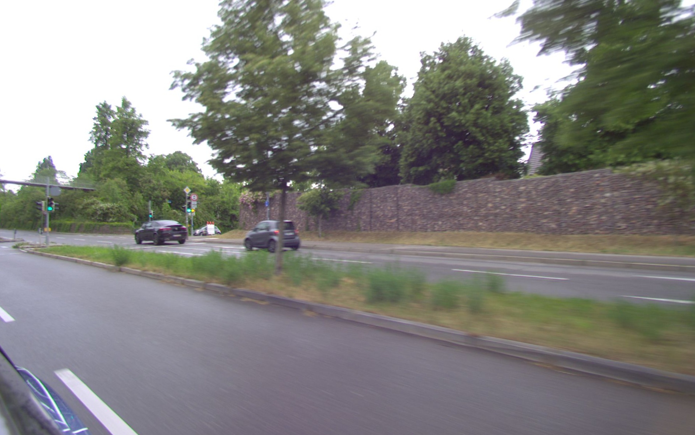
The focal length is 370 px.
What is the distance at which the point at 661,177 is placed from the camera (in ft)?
49.8

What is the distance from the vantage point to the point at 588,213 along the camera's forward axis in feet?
55.3

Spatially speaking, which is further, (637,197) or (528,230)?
(528,230)

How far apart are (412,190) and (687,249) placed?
12.7 m

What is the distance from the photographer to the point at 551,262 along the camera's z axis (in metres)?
12.3

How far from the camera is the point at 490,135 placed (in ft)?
71.2

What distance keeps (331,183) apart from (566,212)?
14.0 meters

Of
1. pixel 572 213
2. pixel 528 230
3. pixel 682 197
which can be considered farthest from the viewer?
pixel 528 230

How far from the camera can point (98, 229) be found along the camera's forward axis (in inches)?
1768

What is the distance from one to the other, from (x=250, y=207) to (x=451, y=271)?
79.5 ft

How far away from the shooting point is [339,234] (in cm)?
2576

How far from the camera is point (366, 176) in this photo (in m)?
8.02

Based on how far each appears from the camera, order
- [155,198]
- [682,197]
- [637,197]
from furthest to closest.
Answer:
[155,198]
[637,197]
[682,197]

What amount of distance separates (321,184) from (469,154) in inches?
595

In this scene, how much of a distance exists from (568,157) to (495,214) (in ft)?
17.6

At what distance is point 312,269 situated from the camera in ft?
31.5

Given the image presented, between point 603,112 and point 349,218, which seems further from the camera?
point 349,218

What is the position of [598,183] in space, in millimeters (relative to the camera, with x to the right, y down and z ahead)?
(11293, -1464, 16734)

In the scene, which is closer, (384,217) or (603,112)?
(603,112)

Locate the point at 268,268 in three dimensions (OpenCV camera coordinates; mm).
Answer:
(-1962, 1239, 9125)

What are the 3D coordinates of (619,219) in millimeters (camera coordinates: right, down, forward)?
(11792, 77, 16136)

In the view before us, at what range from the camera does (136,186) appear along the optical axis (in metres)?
55.1

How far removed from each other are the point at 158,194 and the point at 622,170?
5467 cm
